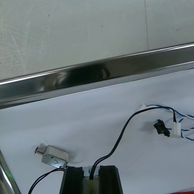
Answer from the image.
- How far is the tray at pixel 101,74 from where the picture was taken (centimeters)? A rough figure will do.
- 9 centimeters
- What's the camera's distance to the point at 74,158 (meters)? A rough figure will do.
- 0.14 meters
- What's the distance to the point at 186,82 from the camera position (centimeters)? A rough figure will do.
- 13 centimeters
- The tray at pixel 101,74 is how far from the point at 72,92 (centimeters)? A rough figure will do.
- 4 centimeters
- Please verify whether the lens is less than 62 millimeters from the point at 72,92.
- No
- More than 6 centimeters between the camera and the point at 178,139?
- Yes
